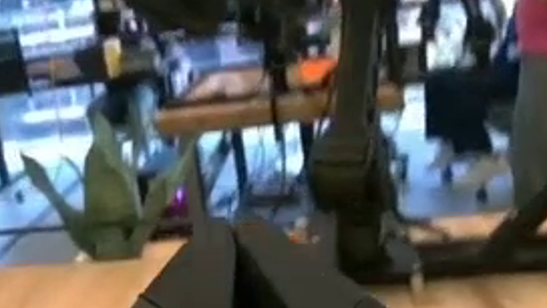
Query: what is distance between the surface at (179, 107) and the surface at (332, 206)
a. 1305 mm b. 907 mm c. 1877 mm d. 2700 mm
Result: a
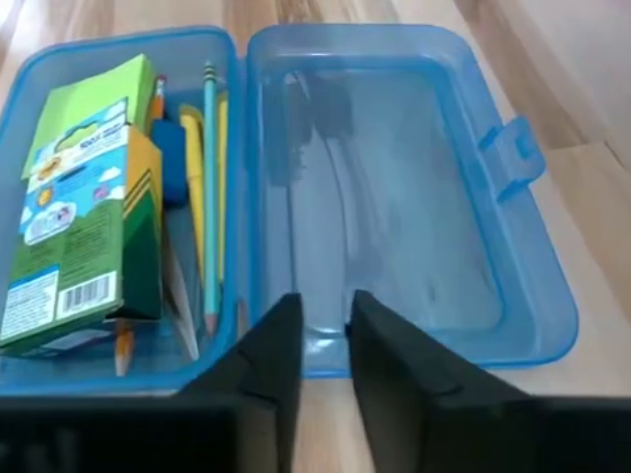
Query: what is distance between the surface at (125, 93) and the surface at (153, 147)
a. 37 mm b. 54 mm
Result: a
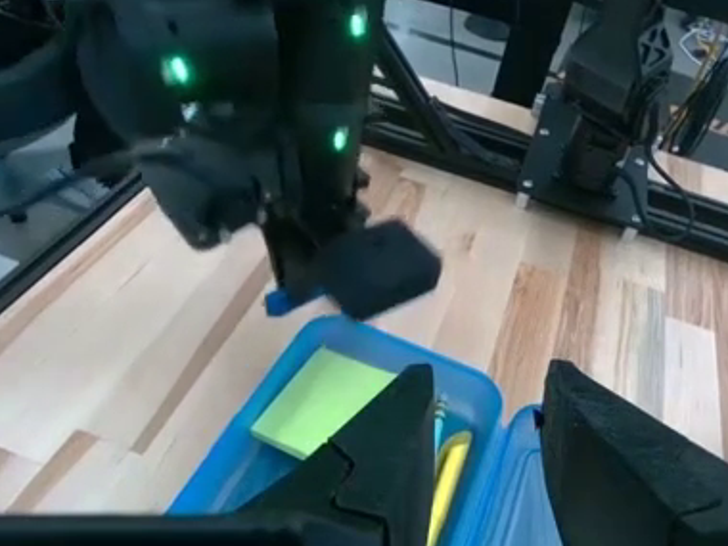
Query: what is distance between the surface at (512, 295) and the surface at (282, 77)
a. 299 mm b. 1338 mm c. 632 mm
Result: a
